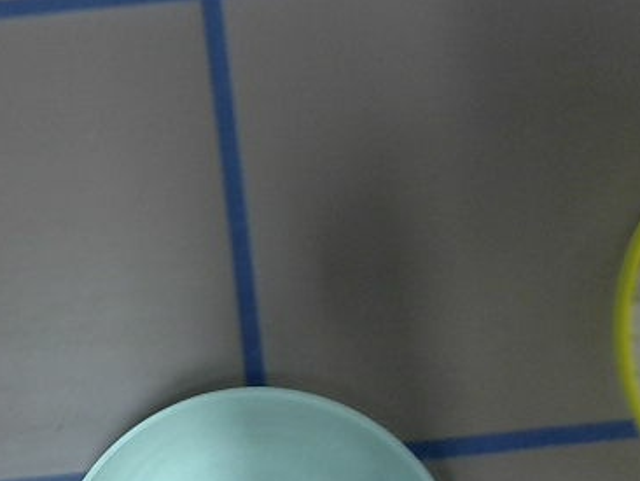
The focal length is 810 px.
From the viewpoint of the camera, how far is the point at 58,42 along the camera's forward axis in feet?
1.359

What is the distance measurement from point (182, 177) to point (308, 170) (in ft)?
0.214

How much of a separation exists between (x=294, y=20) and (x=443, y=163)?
10.5 cm

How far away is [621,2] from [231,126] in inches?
7.98

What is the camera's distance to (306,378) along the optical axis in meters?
0.421

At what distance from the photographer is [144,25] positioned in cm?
41.6

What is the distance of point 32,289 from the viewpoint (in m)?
0.416

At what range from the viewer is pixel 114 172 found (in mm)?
417

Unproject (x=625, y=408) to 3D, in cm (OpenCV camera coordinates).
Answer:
(15.8, 8.8, 43.1)

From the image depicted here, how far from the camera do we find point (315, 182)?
0.421 meters

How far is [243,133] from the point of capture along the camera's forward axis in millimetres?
419

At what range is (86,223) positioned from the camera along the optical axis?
1.366 ft

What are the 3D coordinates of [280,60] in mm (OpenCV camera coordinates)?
(-20, -91, 420)

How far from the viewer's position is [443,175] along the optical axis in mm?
425

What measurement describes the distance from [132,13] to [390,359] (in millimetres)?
222

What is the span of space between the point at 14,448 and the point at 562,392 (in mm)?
291

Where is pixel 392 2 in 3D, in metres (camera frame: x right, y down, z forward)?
(0.036, -0.119, 0.422)

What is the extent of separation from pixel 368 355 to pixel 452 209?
8.7 centimetres
